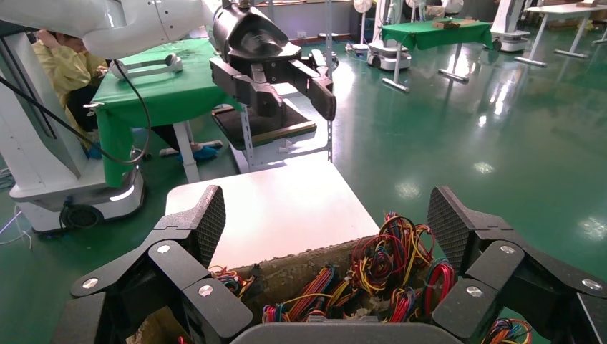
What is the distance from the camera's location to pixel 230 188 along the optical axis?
1.056 m

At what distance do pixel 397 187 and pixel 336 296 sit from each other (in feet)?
5.944

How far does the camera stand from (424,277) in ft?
1.472

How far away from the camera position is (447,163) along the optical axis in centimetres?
238.8

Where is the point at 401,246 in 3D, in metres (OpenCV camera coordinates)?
(0.138, 0.102, 0.446)

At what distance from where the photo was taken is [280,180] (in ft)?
3.586

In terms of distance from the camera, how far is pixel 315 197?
1.005 meters

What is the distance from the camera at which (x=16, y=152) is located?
1595 mm

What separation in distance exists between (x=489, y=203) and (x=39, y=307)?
8.360ft

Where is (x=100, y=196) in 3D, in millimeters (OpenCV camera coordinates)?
(-1249, 129, 1888)

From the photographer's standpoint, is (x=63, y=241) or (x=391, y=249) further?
(x=63, y=241)

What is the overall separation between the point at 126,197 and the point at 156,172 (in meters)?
0.559

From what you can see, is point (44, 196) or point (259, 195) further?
point (44, 196)

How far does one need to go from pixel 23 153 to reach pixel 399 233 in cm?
198.4

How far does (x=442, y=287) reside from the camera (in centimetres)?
40.6

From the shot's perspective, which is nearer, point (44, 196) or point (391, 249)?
point (391, 249)

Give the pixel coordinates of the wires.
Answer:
(386, 266)

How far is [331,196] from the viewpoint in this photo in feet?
3.303
